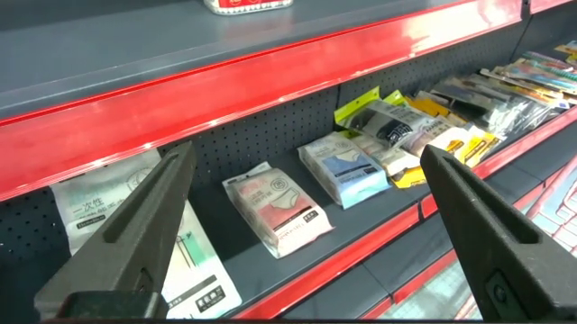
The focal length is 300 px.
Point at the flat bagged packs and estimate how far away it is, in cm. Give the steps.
Location: (275, 209)
Opposite edges: (251, 228), (303, 189)
Size in the image = sqrt((303 - 251)**2 + (228 - 189)**2) = 65 px
Real size ~ 13.0 cm
Depth = focal length * real size / size in the image = 300 * 13.0 / 65 = 60.0 cm
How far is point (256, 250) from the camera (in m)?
0.566
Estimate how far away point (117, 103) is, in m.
0.192
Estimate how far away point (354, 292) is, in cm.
89.2
